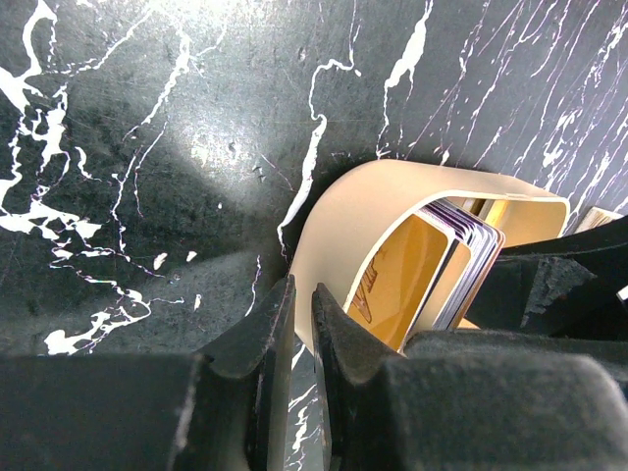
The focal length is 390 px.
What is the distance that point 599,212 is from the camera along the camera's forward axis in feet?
1.341

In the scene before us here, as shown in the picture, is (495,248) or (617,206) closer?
(495,248)

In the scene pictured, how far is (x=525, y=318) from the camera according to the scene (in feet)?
0.589

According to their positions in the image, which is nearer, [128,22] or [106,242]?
[128,22]

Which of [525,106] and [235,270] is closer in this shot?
[235,270]

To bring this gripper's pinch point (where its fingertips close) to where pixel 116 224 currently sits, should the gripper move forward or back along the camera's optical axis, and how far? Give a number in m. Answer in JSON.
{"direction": "back", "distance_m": 0.026}

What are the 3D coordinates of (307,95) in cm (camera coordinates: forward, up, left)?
(13.9, 5.2, 0.0)

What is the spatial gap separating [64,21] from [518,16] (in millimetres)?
193

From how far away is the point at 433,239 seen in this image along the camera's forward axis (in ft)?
0.462

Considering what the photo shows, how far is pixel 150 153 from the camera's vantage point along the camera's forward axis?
118mm

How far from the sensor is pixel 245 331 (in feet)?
0.302

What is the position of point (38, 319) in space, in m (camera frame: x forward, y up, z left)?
(0.124, -0.027, 0.088)

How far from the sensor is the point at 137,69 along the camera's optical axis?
0.104 m

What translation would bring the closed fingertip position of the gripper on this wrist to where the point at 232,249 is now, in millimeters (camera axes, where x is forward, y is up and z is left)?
(7, 14, 28)

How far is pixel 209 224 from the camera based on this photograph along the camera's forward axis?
14.4 centimetres

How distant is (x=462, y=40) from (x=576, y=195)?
10.80 inches

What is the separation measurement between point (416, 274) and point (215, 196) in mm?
81

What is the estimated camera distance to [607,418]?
31 mm

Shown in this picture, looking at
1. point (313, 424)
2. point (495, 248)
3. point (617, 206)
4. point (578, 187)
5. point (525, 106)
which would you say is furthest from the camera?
point (617, 206)

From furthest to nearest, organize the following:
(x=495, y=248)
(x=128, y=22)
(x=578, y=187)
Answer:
1. (x=578, y=187)
2. (x=495, y=248)
3. (x=128, y=22)

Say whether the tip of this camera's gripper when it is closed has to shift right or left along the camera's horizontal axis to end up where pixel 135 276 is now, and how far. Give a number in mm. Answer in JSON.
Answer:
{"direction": "left", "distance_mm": 59}

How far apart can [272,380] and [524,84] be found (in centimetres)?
22.3

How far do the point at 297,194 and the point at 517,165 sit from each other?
0.594ft

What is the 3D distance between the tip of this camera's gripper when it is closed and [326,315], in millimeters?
46

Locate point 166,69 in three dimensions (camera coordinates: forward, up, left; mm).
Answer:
(108, 48, 40)

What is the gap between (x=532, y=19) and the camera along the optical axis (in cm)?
19.0

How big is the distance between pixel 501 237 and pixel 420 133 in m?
0.067
